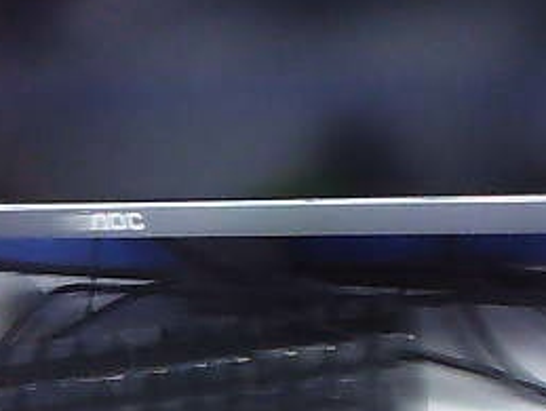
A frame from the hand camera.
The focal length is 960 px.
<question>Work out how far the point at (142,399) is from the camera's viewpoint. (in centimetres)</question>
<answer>approx. 45.1 centimetres</answer>
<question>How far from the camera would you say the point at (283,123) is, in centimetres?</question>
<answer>approx. 37.1 centimetres</answer>
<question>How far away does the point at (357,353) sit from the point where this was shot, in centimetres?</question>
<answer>approx. 44.1 centimetres</answer>
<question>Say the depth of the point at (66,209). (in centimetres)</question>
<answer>approx. 41.2 centimetres</answer>
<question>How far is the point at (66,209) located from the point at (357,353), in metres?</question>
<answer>approx. 0.143 metres</answer>
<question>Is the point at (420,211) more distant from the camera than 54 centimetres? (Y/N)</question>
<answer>N</answer>
